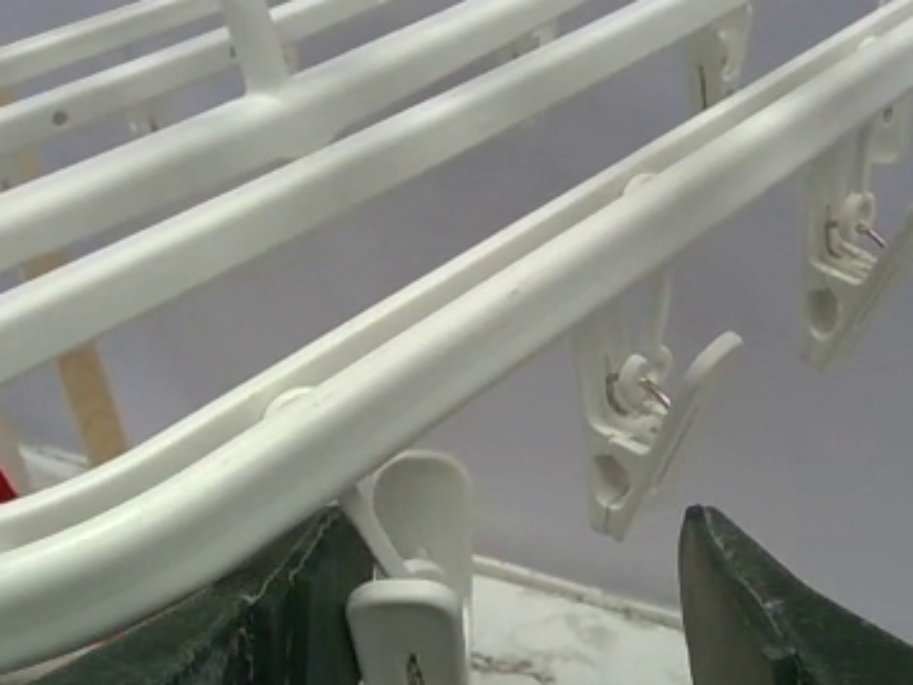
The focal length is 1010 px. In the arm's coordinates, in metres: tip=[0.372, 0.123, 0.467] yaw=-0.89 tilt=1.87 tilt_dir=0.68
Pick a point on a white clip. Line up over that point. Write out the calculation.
White clip: at (410, 509)
Where the gripper would land: (518, 532)
Gap right in the image ≈ -0.015 m
Gap up in the image ≈ -0.004 m
Image right, in the arm's axes = (cos(yaw), sin(yaw)) = (cos(-0.89), sin(-0.89)) = (0.629, -0.777)
Image up, in the arm's axes = (-sin(yaw), cos(yaw)) = (0.777, 0.629)
Move = gap right · image right + gap up · image up = -0.015 · (0.629, -0.777) + (-0.004) · (0.777, 0.629) = (-0.013, 0.009) m
New position = tip + move = (0.372, 0.123) + (-0.013, 0.009) = (0.359, 0.132) m
Distance to move = √((-0.013)² + 0.009²) = 0.016 m
Already lined up (within 0.02 m)? 0.016 < 0.02, so yes
